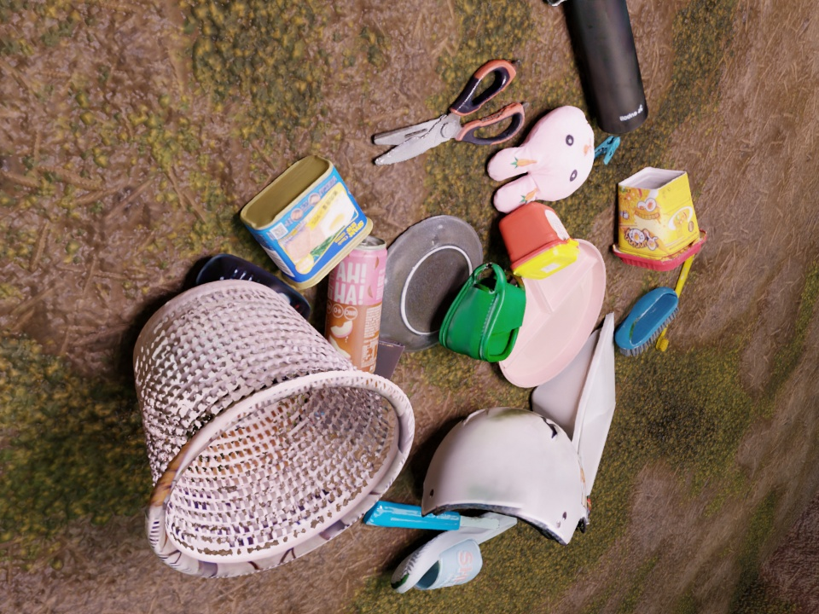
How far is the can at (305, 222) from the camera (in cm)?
75.0
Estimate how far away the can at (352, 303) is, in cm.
82.6
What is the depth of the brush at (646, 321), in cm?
130.6
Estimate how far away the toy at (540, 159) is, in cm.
97.0
